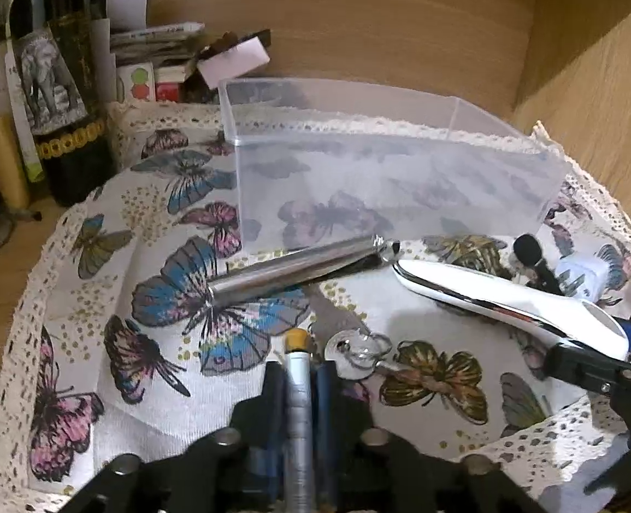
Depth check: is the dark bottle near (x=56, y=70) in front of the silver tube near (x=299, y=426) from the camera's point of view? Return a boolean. False
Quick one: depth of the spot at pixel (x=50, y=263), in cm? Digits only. 17
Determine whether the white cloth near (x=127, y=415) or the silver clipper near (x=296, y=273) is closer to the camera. white cloth
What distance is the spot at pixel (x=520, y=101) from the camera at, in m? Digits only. 0.45
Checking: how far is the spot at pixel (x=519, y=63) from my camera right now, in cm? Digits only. 42
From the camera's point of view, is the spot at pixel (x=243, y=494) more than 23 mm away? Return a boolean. True
